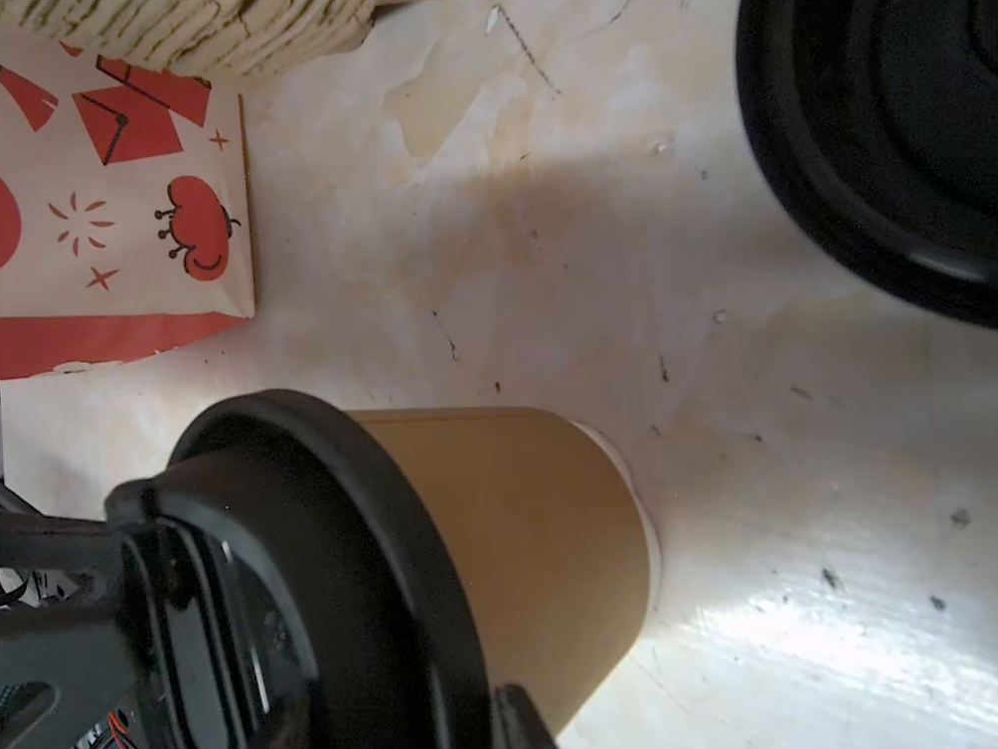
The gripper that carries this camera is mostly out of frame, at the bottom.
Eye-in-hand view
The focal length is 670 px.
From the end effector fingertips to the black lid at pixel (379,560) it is 1 in.
